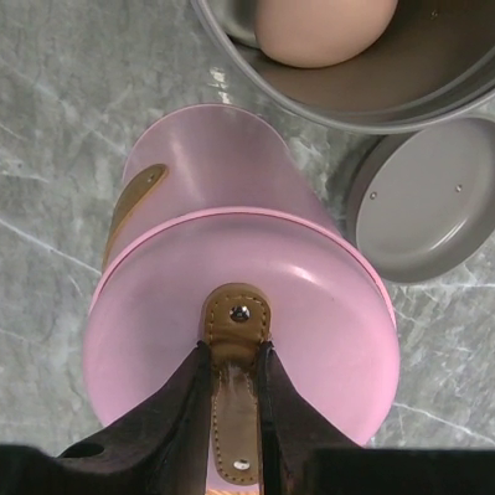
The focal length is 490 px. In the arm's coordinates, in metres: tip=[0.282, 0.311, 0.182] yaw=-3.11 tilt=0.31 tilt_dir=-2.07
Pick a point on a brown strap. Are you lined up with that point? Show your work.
Brown strap: pixel (237, 316)
Spot straight below the gripper: (233, 355)
Error right in the picture ~ 0.001 m
Error up in the picture ~ 0.014 m
Picture right, in the arm's axes = (cos(yaw), sin(yaw)) = (cos(-3.11), sin(-3.11)) = (-1.000, -0.032)
Picture up, in the arm's axes = (-sin(yaw), cos(yaw)) = (0.032, -1.000)
Move = error right * picture right + error up * picture up = 0.001 * (-1.000, -0.032) + 0.014 * (0.032, -1.000) = (-0.001, -0.014) m
Target = tip + move = (0.282, 0.311) + (-0.001, -0.014) = (0.281, 0.297) m
Length of the move = sqrt((-0.001)**2 + (-0.014)**2) = 0.014 m
Lined up (within 0.02 m)? 0.014 < 0.02, so yes
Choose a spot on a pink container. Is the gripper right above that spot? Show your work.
Pink container: pixel (155, 361)
Spot straight below the gripper: (233, 355)
Error right in the picture ~ -0.024 m
Error up in the picture ~ -0.005 m
Picture right, in the arm's axes = (cos(yaw), sin(yaw)) = (cos(-3.11), sin(-3.11)) = (-1.000, -0.032)
Picture up, in the arm's axes = (-sin(yaw), cos(yaw)) = (0.032, -1.000)
Move = error right * picture right + error up * picture up = -0.024 * (-1.000, -0.032) + (-0.005) * (0.032, -1.000) = (0.024, 0.006) m
Target = tip + move = (0.282, 0.311) + (0.024, 0.006) = (0.306, 0.317) m
Length of the move = sqrt(0.024**2 + 0.006**2) = 0.025 m
Lined up (within 0.02 m)? 0.025 >= 0.02, so no
